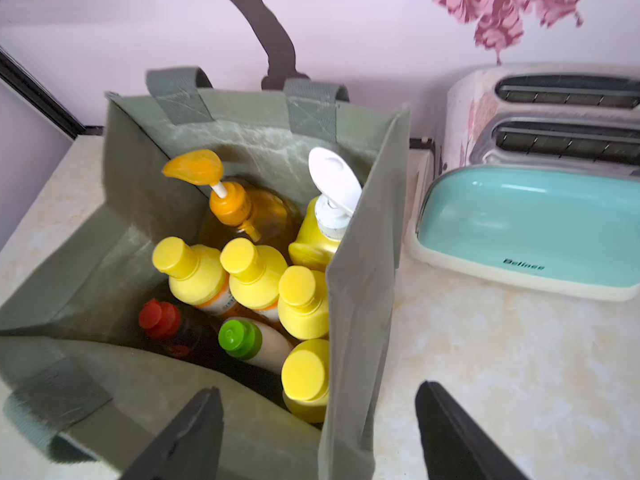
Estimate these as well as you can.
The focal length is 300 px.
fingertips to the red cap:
22 centimeters
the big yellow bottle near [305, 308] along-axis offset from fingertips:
11 centimeters
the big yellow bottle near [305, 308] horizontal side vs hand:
left
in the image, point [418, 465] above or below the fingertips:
below
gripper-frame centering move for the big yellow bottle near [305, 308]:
left: 1 centimeter, then down: 6 centimeters
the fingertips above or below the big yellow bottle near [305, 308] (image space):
below
